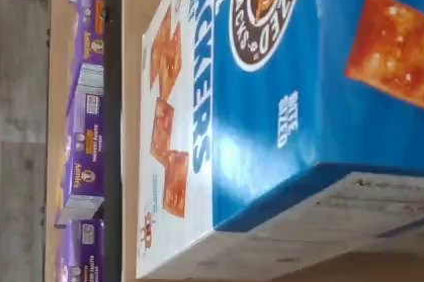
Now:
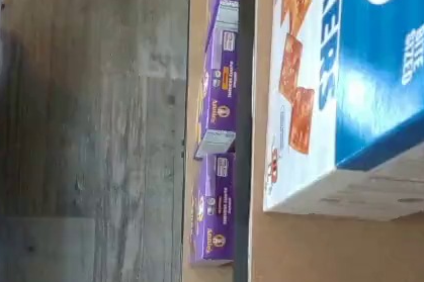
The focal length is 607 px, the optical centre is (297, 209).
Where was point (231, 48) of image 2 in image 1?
[95, 111]
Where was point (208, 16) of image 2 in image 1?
[70, 79]
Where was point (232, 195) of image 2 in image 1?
[99, 264]
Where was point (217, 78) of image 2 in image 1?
[80, 141]
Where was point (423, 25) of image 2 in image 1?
[295, 92]
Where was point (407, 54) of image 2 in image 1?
[281, 118]
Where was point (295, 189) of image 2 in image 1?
[172, 254]
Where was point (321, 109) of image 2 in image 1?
[196, 172]
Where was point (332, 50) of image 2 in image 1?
[205, 114]
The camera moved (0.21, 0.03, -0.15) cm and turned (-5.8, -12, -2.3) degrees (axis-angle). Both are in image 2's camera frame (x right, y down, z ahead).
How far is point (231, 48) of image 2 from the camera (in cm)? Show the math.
Match in image 1: (95, 111)
Lens distortion: small
Corrected for the turn = (95, 111) rotated by (5.8, 12, 2.3) degrees = (231, 47)
Parallax in y = 47 - 48 = -1 px, too small to triangulate
Depth by eye ≈ 81.2 cm
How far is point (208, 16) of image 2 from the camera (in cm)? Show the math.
Match in image 1: (70, 79)
Lens distortion: small
Corrected for the turn = (70, 79) rotated by (5.8, 12, 2.3) degrees = (209, 15)
Parallax in x = 209 - 208 = 1 px, too small to triangulate
Depth by eye ≈ 94.1 cm
